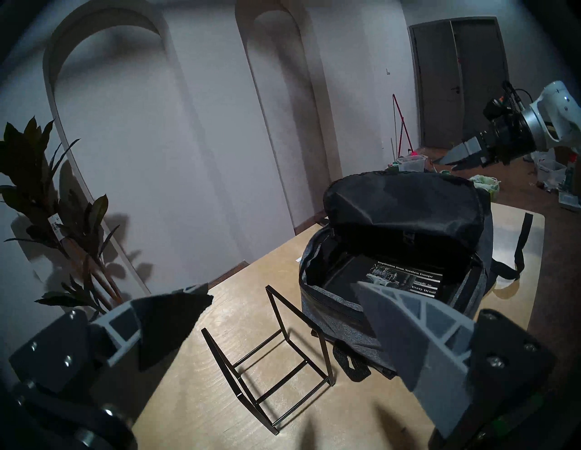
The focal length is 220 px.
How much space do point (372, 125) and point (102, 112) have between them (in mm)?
2577

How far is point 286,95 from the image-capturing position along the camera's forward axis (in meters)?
1.936

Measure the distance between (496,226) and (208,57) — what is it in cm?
172.3

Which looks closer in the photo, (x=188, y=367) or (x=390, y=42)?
(x=188, y=367)

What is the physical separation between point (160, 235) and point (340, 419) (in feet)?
5.373

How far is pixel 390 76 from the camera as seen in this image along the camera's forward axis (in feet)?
9.469

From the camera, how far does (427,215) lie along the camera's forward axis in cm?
33.8

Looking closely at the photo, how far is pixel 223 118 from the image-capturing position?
1.470 metres

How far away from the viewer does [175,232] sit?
161.4 centimetres

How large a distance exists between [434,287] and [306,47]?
2.346 metres

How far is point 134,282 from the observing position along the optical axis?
132.4cm

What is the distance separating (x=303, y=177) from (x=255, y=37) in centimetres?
131.5

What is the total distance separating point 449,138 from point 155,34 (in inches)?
166.00

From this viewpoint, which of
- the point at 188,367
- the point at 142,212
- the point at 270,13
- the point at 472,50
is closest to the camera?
the point at 188,367

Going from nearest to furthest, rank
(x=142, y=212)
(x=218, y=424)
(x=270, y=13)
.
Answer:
(x=218, y=424), (x=142, y=212), (x=270, y=13)

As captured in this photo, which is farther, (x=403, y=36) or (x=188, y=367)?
(x=403, y=36)

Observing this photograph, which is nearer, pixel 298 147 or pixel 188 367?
pixel 188 367

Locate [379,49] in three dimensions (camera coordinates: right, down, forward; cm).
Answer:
(128.7, -238.9, 265.1)

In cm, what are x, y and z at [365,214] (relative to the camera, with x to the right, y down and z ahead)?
(14.9, -1.7, 40.5)

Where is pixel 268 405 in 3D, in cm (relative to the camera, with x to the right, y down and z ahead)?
(-2.5, 27.2, 29.7)

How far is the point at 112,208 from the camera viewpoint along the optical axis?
1325 millimetres

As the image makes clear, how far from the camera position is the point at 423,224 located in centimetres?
33.4

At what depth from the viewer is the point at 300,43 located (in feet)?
6.236
